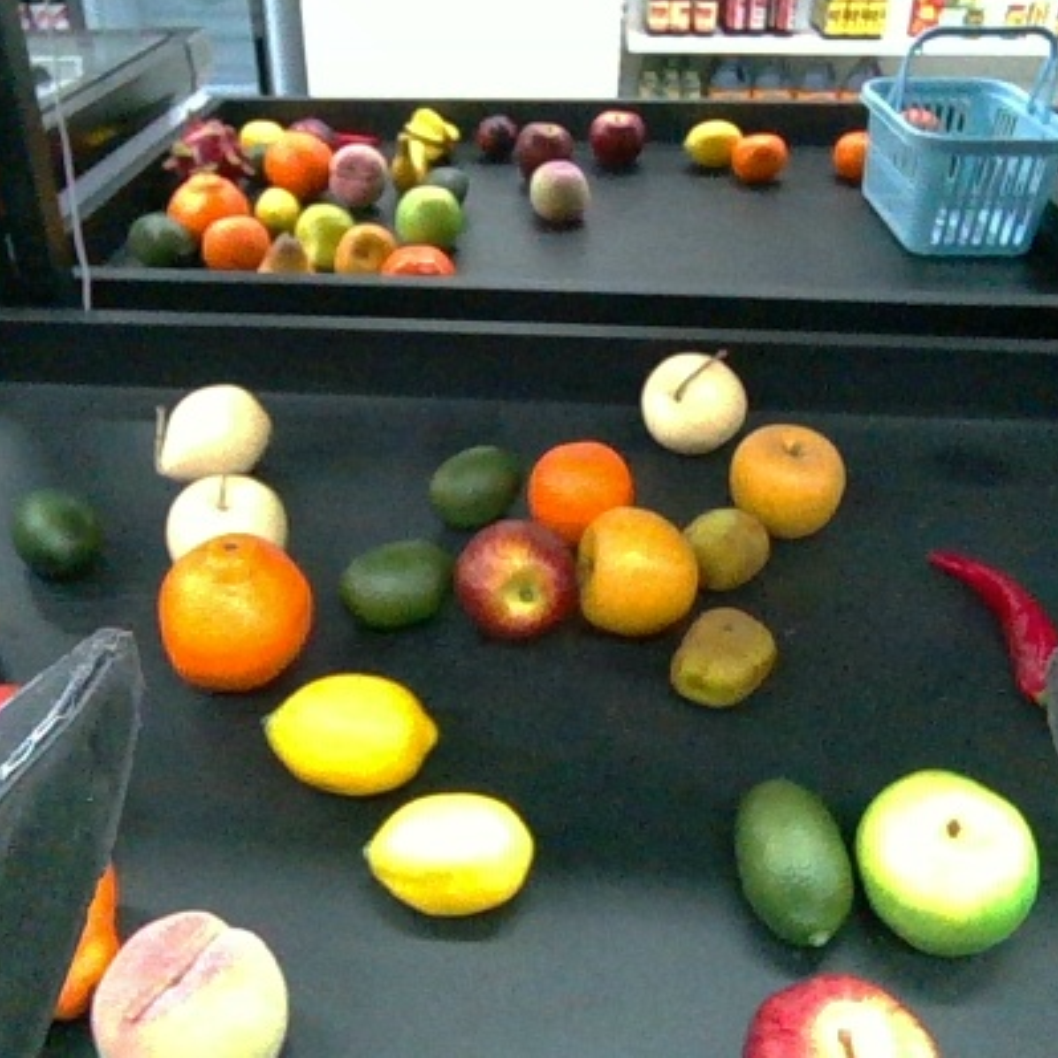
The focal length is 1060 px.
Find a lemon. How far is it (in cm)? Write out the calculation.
Position in the image: (449, 852)
Endpoints: (403, 803), (506, 906)
Apparent size = √((506 − 403)² + (906 − 803)²) = 146 px
Physical size ≈ 7.3 cm
Distance from the camera = focal length × physical size ÷ apparent size = 1060 × 7.3 ÷ 146 = 53.0 cm
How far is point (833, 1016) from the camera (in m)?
0.44
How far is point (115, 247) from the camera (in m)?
1.35
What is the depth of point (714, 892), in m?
0.55
